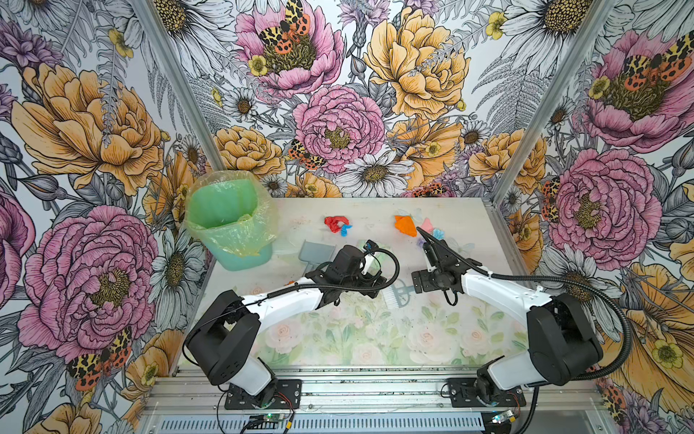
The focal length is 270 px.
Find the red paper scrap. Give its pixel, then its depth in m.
(331, 221), 1.096 m
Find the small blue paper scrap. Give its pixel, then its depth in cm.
(343, 231), 110.9 cm
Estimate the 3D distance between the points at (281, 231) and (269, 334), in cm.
41.1
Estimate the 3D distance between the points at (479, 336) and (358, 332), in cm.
37.7
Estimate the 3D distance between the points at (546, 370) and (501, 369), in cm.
17.1
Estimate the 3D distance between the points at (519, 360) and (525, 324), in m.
0.104
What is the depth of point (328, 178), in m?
1.175
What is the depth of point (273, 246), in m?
1.067
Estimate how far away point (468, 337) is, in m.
0.860
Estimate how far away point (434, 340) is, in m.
0.850
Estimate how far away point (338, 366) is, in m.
0.808
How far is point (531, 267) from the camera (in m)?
1.050
